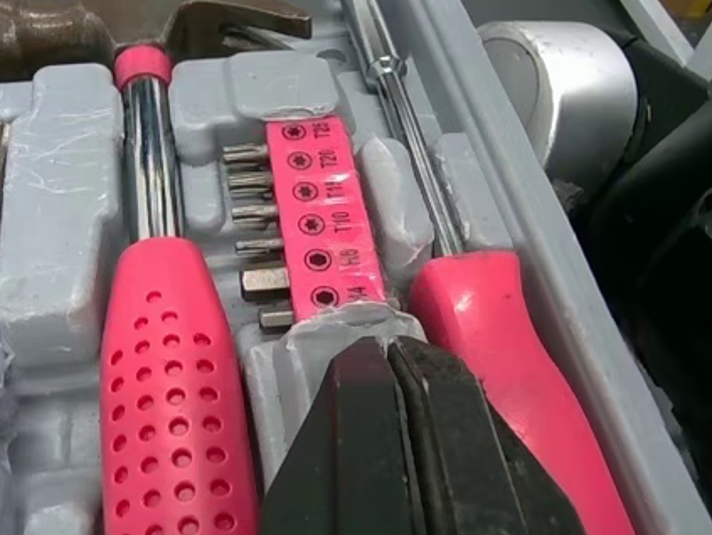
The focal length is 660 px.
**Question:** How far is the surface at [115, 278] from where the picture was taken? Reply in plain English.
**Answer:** Looking through the camera, the surface at [115, 278] is about 10.5 cm away.

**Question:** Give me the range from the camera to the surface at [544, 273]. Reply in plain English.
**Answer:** The camera is separated from the surface at [544, 273] by 11.3 cm.

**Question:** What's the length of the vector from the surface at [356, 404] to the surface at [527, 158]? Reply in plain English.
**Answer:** Measured in 3D, the distance from the surface at [356, 404] to the surface at [527, 158] is 7.0 cm.

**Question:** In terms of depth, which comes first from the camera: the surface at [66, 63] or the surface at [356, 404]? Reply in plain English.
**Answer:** Of the surface at [66, 63] and the surface at [356, 404], the lower depth value goes to the surface at [356, 404].

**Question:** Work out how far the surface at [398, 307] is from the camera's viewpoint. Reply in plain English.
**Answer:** Measured from the camera, the surface at [398, 307] is 11.4 cm away.

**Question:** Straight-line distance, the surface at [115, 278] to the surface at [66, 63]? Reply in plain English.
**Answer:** Measured point to point, the surface at [115, 278] and the surface at [66, 63] are 6.2 cm apart.

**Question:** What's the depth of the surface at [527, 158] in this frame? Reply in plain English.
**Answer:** Measured from the camera, the surface at [527, 158] is 12.6 cm away.

